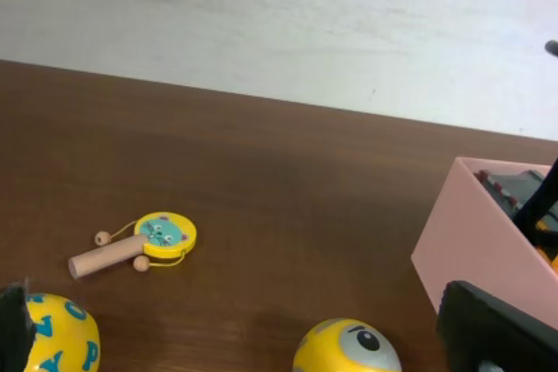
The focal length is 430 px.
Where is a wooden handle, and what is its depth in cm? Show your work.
Position in the image: (89, 261)
Edge pixels: (71, 269), (145, 242)
Span in the image = sqrt((145 - 71)^2 + (269 - 242)^2) = 79 px
Actual span ≈ 5.6 cm
Depth = focal length * actual span / span in the image = 430 * 5.6 / 79 = 30.5 cm
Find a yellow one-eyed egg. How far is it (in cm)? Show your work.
Position in the image: (345, 359)
Edge pixels: (295, 355), (396, 355)
Span in the image = 396 - 295 = 101 px
Actual span ≈ 5.3 cm
Depth = focal length * actual span / span in the image = 430 * 5.3 / 101 = 22.6 cm
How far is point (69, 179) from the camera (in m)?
0.404
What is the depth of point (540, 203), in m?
0.253
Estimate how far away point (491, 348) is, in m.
0.077
